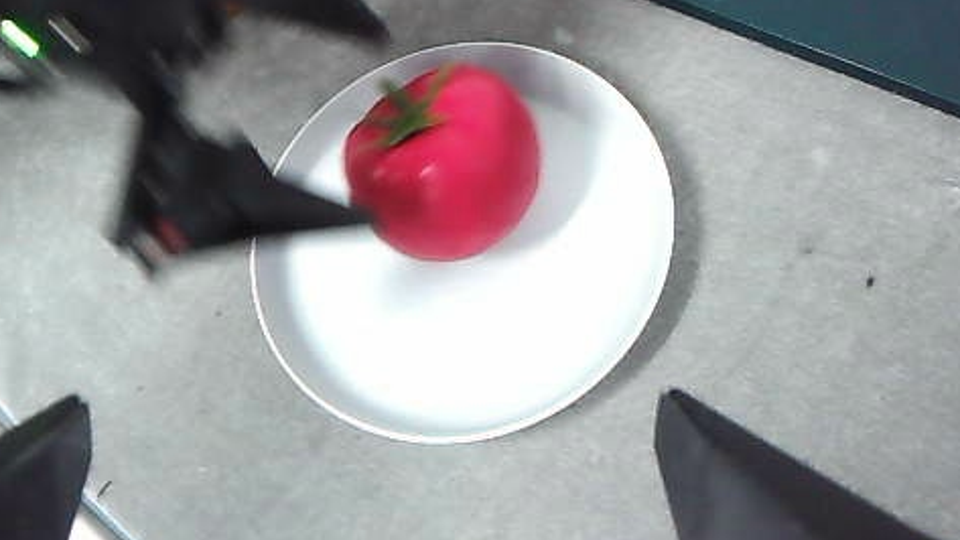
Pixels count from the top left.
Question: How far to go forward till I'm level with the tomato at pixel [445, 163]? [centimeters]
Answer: 21.5

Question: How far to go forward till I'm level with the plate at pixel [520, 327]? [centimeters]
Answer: 22.8

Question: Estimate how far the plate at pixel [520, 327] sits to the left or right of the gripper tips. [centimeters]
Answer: 6.0 right

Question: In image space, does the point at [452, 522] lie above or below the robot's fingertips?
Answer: below

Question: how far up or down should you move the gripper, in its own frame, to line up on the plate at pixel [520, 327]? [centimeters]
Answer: 11.2 down

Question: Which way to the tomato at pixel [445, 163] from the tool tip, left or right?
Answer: right

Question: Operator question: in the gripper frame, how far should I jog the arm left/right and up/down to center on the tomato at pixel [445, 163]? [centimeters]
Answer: 2.6 right / 3.6 down

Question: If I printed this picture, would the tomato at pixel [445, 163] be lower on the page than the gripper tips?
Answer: no

